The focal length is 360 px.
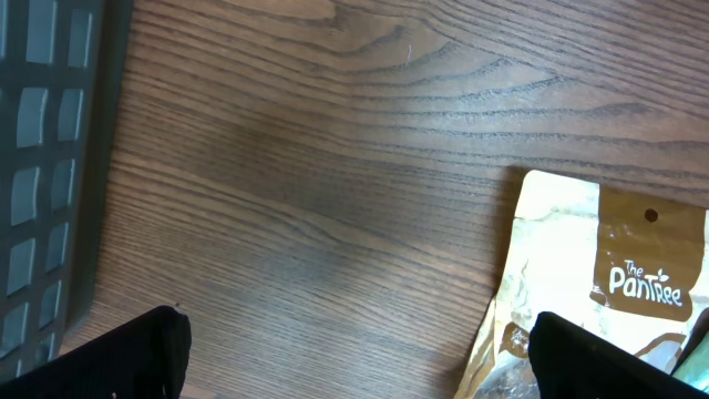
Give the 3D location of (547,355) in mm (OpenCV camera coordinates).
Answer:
(47, 38, 88)

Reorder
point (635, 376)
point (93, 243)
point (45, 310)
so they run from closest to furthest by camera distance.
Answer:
point (635, 376)
point (45, 310)
point (93, 243)

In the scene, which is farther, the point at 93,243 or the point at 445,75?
the point at 93,243

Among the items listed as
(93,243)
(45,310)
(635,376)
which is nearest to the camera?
(635,376)

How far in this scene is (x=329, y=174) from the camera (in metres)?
0.228

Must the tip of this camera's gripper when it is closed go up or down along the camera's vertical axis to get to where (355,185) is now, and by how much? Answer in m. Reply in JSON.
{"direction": "up", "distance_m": 0.043}

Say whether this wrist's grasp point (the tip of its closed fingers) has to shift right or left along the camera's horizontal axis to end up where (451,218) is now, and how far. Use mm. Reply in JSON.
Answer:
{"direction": "right", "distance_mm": 61}

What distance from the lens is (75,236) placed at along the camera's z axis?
204 mm

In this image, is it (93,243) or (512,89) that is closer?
(512,89)

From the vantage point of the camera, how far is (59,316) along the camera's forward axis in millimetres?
212

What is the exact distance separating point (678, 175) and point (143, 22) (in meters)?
0.334

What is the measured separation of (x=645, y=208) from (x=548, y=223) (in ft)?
0.197

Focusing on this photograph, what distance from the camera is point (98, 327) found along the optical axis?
266 millimetres

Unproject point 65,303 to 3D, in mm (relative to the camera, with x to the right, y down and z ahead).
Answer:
(-175, 62, 214)

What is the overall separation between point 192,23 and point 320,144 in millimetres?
104

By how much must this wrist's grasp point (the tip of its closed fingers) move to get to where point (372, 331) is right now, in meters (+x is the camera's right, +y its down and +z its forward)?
(0.012, 0.058, 0.156)

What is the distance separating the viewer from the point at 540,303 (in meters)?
0.208

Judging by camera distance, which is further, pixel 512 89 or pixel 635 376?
pixel 512 89

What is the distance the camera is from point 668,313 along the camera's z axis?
19.9 centimetres

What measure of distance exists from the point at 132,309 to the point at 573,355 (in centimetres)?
28.3

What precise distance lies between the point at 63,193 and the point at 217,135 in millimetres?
85

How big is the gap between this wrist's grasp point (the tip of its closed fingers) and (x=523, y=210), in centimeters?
14.2

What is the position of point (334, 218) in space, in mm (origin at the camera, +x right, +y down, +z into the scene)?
(-15, 12, 234)

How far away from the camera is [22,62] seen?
14.1cm

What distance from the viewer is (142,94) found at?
8.79 inches

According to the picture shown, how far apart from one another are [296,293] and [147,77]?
16.8 centimetres

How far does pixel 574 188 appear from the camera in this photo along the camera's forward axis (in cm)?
19.8
